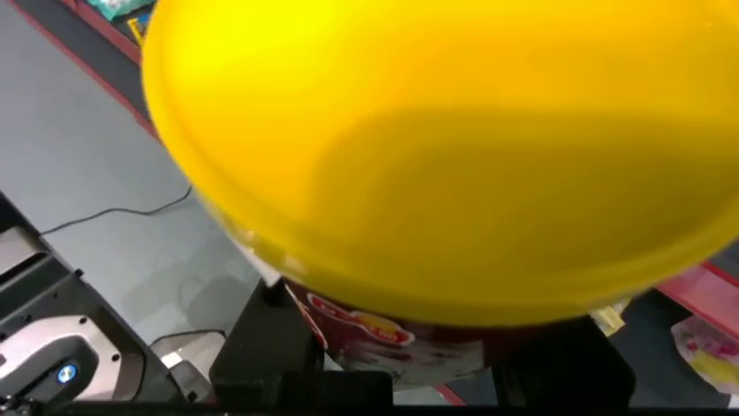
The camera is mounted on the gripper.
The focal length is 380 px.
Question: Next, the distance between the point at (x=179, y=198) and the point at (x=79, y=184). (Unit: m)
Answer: Straight line: 0.36 metres.

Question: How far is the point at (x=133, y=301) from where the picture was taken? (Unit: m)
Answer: Roughly 1.18 metres.

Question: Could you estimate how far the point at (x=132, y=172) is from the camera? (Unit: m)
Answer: About 1.35 metres.

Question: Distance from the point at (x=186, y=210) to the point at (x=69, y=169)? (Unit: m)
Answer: Around 0.47 metres, point to point.

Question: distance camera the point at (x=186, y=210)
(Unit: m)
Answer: It's about 1.29 metres away.

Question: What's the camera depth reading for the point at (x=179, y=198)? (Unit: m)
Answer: Close to 1.31 metres.

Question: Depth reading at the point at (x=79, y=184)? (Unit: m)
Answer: Looks like 1.33 metres.

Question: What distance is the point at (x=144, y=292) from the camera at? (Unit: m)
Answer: It's about 1.19 metres away.

